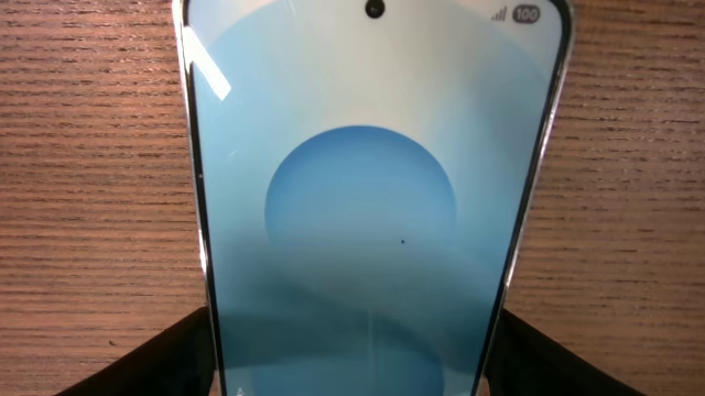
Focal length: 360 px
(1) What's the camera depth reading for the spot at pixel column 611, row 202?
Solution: Around 9 cm.
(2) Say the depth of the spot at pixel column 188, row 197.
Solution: Roughly 9 cm from the viewpoint.
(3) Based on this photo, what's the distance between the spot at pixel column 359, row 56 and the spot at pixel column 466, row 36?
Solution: Around 2 cm, point to point.
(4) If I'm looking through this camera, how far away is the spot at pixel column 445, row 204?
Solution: Maybe 8 cm.
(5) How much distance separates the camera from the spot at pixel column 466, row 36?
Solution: Close to 7 cm.
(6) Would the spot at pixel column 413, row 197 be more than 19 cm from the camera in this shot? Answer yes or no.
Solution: No.
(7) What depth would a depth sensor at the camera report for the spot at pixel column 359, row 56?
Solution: The depth is 7 cm.
